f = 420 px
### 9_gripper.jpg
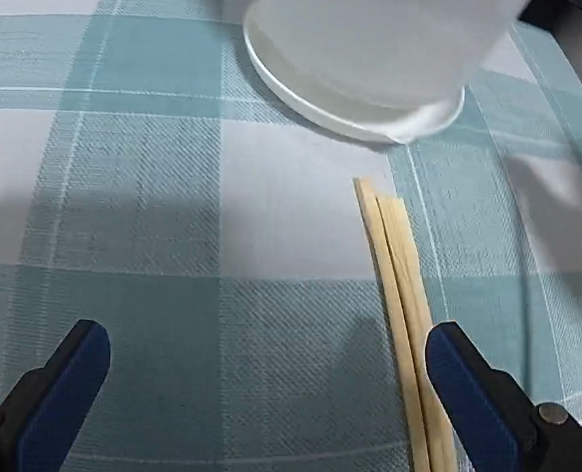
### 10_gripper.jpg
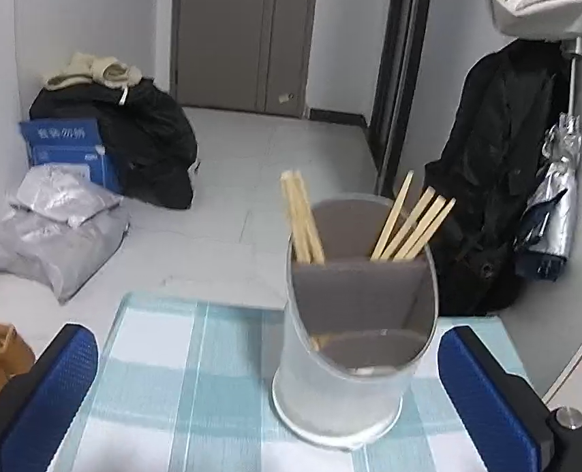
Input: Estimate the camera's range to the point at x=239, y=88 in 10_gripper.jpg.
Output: about 2485 mm
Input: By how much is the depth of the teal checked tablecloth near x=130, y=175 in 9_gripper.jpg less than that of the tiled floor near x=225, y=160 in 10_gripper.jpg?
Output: 1712 mm
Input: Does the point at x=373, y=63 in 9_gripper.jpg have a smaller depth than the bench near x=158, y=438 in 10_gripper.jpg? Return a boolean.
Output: true
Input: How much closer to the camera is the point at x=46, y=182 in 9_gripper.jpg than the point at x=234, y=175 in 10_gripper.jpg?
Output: 1608 mm
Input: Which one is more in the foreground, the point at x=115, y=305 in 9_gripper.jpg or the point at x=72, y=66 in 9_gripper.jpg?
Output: the point at x=115, y=305 in 9_gripper.jpg
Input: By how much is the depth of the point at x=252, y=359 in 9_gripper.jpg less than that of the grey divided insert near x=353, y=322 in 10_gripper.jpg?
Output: 185 mm
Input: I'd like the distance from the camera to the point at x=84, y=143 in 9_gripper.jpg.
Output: about 150 mm
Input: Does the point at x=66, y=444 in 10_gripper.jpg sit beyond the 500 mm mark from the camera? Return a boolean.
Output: false
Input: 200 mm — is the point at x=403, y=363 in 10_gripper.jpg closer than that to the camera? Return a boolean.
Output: false
